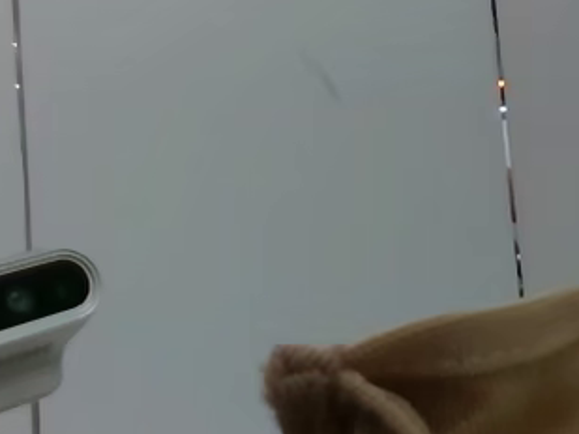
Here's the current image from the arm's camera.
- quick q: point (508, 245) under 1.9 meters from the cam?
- yes
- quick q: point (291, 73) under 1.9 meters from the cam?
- yes
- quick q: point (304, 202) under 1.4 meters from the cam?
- yes
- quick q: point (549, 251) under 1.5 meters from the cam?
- yes
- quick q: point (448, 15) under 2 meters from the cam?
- yes
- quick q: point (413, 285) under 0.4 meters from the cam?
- no
